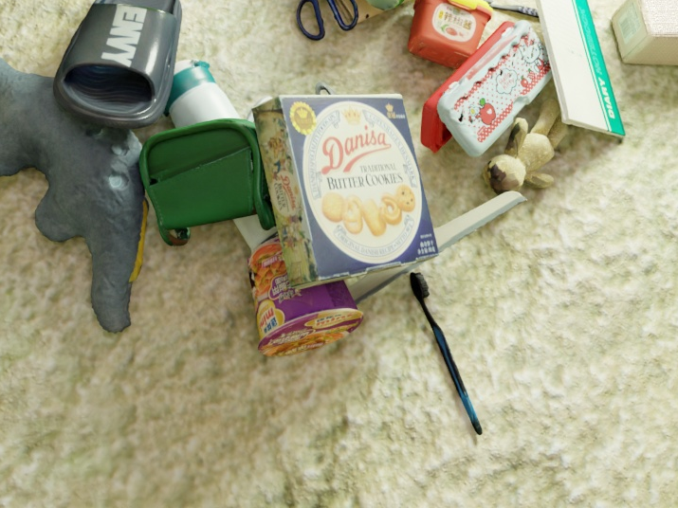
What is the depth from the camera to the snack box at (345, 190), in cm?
87.2
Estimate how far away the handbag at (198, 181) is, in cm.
86.9
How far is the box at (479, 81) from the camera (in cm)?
102.5
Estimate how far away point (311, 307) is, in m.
0.837
